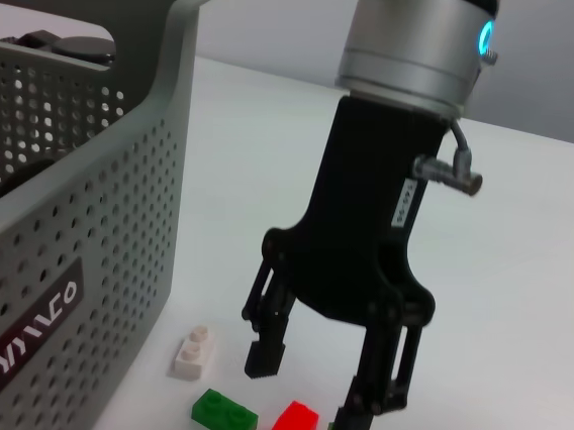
Query: What's the camera's distance to the white block at 189,365? Use meters.
Result: 0.340 metres
Query: which is deeper the green block at 215,412 or the grey basket
Result: The green block
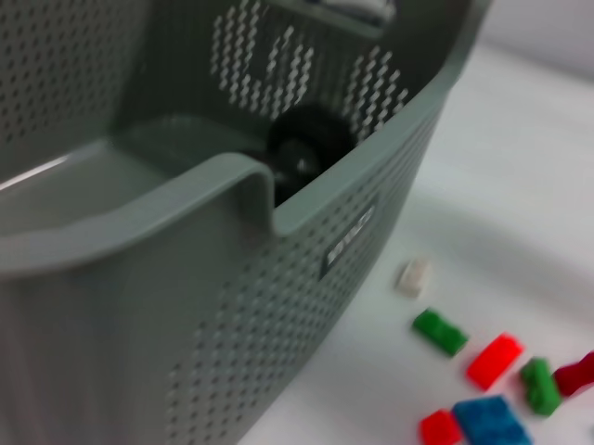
Query: What's the camera's distance to the red block at 504,349? Use meters.
Result: 0.337 metres
Query: which is deeper the small green block at 430,324 or the grey basket
Result: The small green block
